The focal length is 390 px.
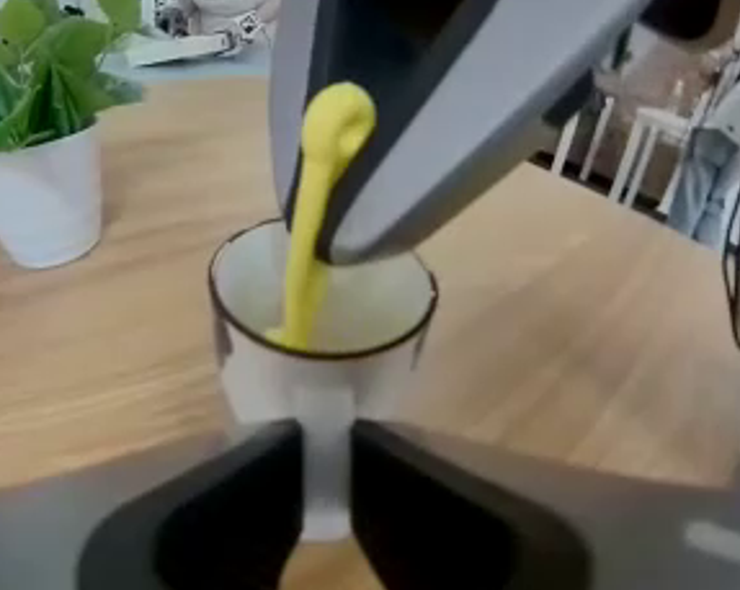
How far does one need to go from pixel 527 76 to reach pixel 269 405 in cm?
11.8

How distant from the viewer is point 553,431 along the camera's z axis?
0.210 metres

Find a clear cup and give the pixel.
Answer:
[328, 328]

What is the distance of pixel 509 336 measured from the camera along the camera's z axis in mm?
266

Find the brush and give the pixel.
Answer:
(313,217)

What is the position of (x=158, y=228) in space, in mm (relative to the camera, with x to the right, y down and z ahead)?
(-179, -53, 298)

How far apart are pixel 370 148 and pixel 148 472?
0.271 ft

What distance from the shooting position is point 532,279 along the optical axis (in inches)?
12.80

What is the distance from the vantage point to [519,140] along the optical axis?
77 millimetres

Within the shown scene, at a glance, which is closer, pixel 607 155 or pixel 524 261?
pixel 524 261

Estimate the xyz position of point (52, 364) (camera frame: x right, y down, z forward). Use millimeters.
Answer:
(-173, 45, 177)

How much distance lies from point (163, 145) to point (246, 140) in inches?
4.55

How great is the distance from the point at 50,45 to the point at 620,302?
47.9 centimetres

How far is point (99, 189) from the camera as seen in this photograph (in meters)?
0.247

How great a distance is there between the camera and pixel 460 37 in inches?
2.75

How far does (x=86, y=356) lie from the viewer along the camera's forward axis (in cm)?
18.7

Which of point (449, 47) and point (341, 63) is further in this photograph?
point (341, 63)

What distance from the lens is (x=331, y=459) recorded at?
113 mm

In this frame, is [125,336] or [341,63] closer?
[341,63]
